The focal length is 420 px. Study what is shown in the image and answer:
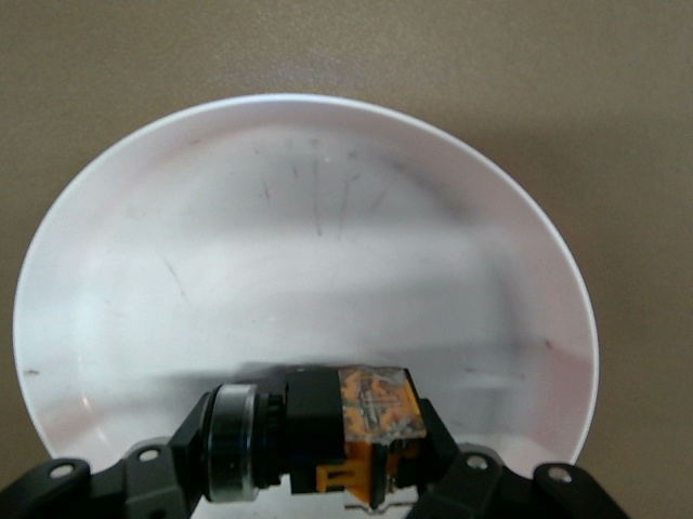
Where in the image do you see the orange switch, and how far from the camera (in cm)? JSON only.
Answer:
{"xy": [313, 437], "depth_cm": 11.8}

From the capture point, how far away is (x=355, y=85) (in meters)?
0.12

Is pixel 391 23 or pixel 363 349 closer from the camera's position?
pixel 391 23

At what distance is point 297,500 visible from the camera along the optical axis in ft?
0.54

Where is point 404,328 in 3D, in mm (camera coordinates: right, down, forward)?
(19, 23, 142)

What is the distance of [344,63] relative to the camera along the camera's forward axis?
119 mm

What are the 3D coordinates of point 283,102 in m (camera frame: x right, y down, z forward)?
(-0.017, -0.041, 0.107)

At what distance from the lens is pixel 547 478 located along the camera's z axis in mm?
95

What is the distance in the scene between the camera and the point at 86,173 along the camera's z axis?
0.11 meters

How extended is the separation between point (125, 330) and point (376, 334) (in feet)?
0.29

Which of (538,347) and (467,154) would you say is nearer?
(467,154)

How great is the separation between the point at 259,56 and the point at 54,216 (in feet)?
0.24

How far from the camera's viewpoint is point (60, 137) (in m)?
0.13

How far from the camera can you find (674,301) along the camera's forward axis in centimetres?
13.8

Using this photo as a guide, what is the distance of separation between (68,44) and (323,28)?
0.244 ft

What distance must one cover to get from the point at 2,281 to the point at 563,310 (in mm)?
190

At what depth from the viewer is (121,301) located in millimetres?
141

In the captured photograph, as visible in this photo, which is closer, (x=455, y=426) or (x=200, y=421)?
(x=200, y=421)
